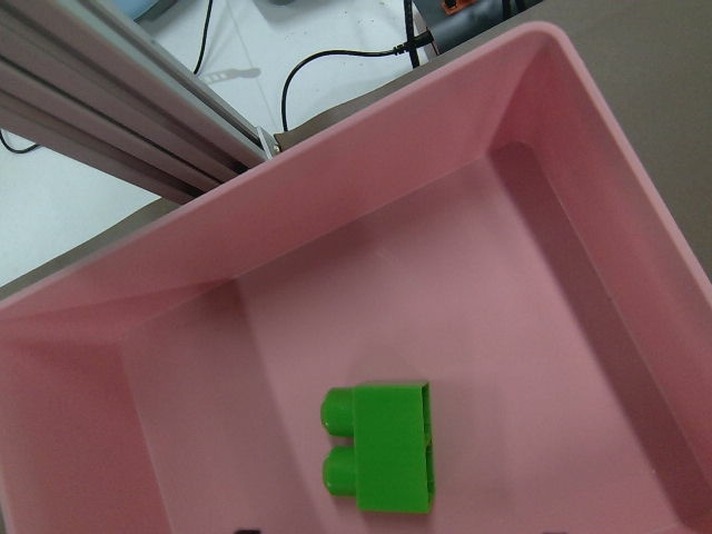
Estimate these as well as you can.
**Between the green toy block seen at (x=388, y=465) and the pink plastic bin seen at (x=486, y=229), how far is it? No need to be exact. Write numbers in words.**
fourteen centimetres

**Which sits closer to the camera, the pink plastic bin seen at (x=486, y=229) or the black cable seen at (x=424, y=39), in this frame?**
the pink plastic bin

